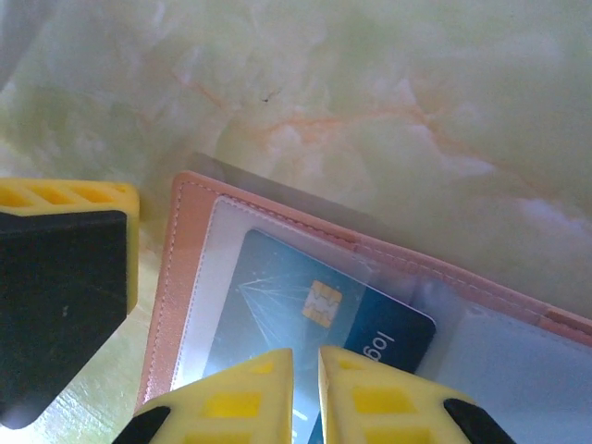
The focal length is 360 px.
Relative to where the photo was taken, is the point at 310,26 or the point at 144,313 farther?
the point at 144,313

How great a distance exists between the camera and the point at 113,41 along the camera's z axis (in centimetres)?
12.1

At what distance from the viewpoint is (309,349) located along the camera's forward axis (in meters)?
0.102

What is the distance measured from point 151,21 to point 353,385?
121 mm

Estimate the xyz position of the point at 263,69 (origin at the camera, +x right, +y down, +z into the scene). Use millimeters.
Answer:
(-10, -43, 102)

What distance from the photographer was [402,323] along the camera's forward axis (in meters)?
0.091

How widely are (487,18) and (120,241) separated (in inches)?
4.01

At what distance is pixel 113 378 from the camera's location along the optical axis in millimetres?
146

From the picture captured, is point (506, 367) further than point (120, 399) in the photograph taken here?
No

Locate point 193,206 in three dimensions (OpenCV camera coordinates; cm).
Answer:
(-3.3, -0.5, 11.3)

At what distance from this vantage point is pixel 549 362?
81mm

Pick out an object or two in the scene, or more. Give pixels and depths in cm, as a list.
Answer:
- blue card (314,310): 10.0 cm

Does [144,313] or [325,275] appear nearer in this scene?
[325,275]

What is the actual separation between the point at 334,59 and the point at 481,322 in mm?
75

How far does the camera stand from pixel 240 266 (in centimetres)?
10.9

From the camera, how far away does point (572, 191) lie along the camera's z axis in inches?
3.05

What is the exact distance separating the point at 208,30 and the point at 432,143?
7.3 centimetres

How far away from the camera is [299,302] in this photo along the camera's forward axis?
102 millimetres
